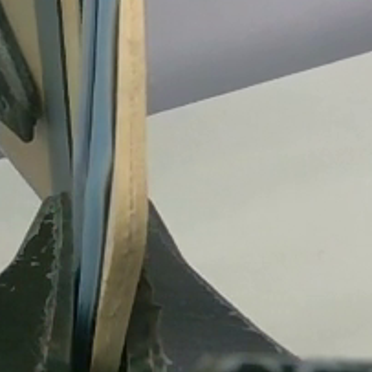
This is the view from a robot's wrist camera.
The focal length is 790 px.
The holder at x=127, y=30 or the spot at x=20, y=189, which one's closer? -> holder at x=127, y=30
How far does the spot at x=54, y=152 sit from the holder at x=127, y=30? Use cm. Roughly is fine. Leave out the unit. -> 9
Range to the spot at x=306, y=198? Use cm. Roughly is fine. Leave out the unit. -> 72
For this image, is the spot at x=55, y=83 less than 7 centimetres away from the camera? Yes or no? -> No
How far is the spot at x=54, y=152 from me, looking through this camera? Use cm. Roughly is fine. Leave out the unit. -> 19
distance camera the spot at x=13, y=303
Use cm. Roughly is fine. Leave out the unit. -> 9
